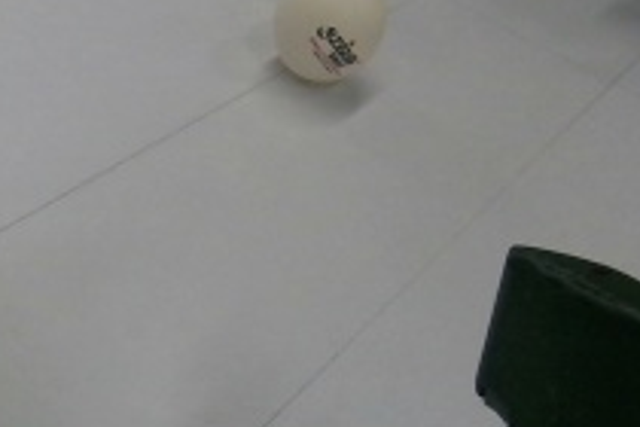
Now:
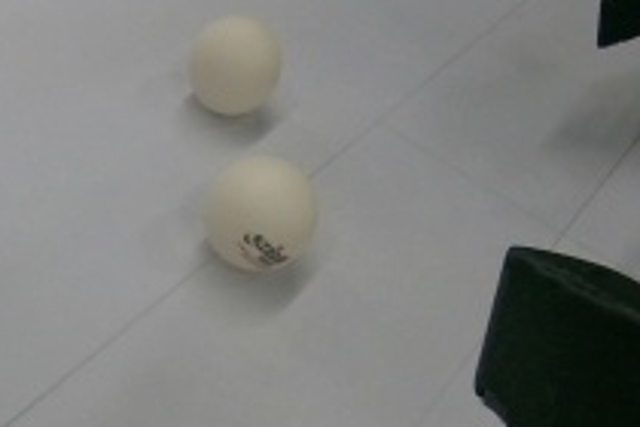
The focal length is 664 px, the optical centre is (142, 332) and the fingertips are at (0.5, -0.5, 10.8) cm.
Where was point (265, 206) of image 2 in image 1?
[339, 2]
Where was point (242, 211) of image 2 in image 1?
[316, 8]
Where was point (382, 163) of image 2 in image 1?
[437, 19]
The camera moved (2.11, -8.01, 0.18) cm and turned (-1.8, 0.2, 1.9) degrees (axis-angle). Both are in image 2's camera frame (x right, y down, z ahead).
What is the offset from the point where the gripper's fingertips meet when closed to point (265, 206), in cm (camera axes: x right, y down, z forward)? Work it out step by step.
Match in image 1: (339, 2)
Lens distortion: small
With the camera's turn undone = (339, 2) rotated by (1.8, -0.2, -1.9) degrees = (328, -31)
Shift in y = -31 − 206 = -237 px
Pixels from centre = -31 − 332 = -363 px
Depth = (focal length × move down − pixels from centre × move ahead) ÷ shift = (664 × (-8.01) − (-363) × 0.18) ÷ (-237) = (-5318.64 − (-65.34)) ÷ (-237) = -5253.3 ÷ (-237) = 22.2 cm
Right of the camera = (x − centre x) × depth ÷ focal length = (265 − 142) × 22.2 ÷ 664 = 4.1 cm
Down from the camera = (y − centre y) × depth ÷ focal length = (206 − 332) × 22.2 ÷ 664 = -4.2 cm
From the fingertips = (right, down, depth) − fingertips = (4.1, -4.2, 22.2) − (0.5, -0.5, 10.8) = (3.6, -3.7, 11.4) cm
Between the fingers? no
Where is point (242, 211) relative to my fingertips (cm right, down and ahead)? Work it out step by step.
Match in image 1: (316, 8)
Lens distortion: small
With the camera's turn undone = (316, 8) rotated by (1.8, -0.2, -1.9) degrees = (305, -24)
Shift in y = -24 − 211 = -235 px
Pixels from centre = -24 − 332 = -356 px
Depth = (focal length × move down − pixels from centre × move ahead) ÷ shift = (664 × (-8.01) − (-356) × 0.18) ÷ (-235) = (-5318.64 − (-64.08)) ÷ (-235) = -5254.56 ÷ (-235) = 22.4 cm
Right of the camera = (x − centre x) × depth ÷ focal length = (242 − 142) × 22.4 ÷ 664 = 3.4 cm
Down from the camera = (y − centre y) × depth ÷ focal length = (211 − 332) × 22.4 ÷ 664 = -4.1 cm
From the fingertips = (right, down, depth) − fingertips = (3.4, -4.1, 22.4) − (0.5, -0.5, 10.8) = (2.9, -3.6, 11.6) cm
Between the fingers? no
